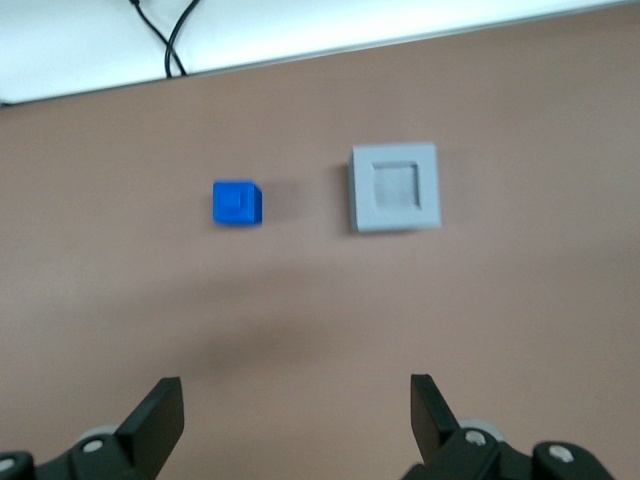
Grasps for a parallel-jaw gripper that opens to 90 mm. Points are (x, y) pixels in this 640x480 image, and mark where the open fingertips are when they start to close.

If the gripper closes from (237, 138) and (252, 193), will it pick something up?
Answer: No

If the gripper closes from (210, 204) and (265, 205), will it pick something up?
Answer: Yes

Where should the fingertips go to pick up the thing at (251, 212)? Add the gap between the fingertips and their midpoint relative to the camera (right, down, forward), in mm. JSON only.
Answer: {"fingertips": [[210, 206], [266, 204]], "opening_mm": 65, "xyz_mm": [-100, -41, 446]}

